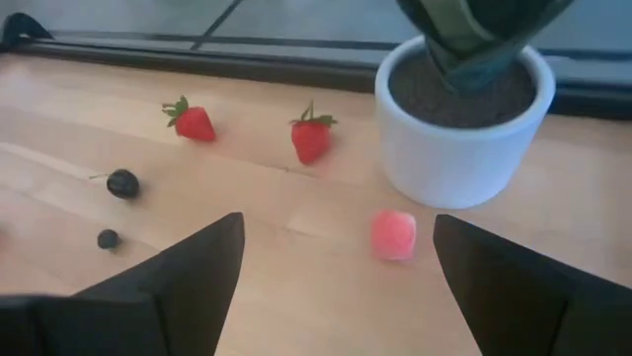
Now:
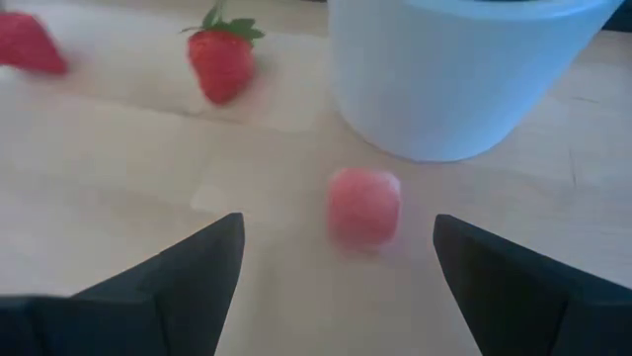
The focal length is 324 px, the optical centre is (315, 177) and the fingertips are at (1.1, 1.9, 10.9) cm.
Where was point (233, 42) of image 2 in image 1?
[318, 128]
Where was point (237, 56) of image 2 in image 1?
[320, 137]
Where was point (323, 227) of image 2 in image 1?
[367, 248]
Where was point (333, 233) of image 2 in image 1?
[373, 252]
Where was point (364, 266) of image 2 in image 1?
[392, 274]
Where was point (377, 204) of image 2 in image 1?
[400, 233]
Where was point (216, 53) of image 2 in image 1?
[307, 135]
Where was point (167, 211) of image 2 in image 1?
[272, 229]
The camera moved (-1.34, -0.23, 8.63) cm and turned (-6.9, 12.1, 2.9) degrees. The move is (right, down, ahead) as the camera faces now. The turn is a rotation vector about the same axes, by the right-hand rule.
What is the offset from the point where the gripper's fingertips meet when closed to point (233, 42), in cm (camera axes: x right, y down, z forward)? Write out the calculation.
Same point in image 1: (318, 128)
Lens distortion: small
With the camera's turn undone = (318, 128) rotated by (6.9, -12.1, -2.9) degrees = (244, 87)
Parallax in y = 87 - 42 = 45 px
Pixels from centre = 87 - 177 = -90 px
Depth = (focal length * move down - pixels from centre * move ahead) / parallax = (324 * (-0.23) - (-90) * 8.63) / 45 = (-74.52 - (-776.7)) / 45 = 702.18 / 45 = 15.6 cm
Right of the camera = (x - centre x) * depth / focal length = (233 - 315) * 15.6 / 324 = -3.9 cm
Down from the camera = (y - centre y) * depth / focal length = (42 - 177) * 15.6 / 324 = -6.5 cm
From the fingertips = (right, down, depth) - fingertips = (-3.9, -6.5, 15.6) - (1.1, 1.9, 10.9) = (-5.0, -8.4, 4.7) cm
Is that point where the fingertips would close? no
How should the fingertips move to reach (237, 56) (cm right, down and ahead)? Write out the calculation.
Same point in image 1: (320, 137)
Lens distortion: small
With the camera's turn undone = (320, 137) rotated by (6.9, -12.1, -2.9) degrees = (247, 97)
Parallax in y = 97 - 56 = 41 px
Pixels from centre = 97 - 177 = -80 px
Depth = (focal length * move down - pixels from centre * move ahead) / parallax = (324 * (-0.23) - (-80) * 8.63) / 41 = (-74.52 - (-690.4)) / 41 = 615.88 / 41 = 15.0 cm
Right of the camera = (x - centre x) * depth / focal length = (237 - 315) * 15.0 / 324 = -3.6 cm
Down from the camera = (y - centre y) * depth / focal length = (56 - 177) * 15.0 / 324 = -5.6 cm
From the fingertips = (right, down, depth) - fingertips = (-3.6, -5.6, 15.0) - (1.1, 1.9, 10.9) = (-4.7, -7.5, 4.1) cm
Is that point where the fingertips would close? no
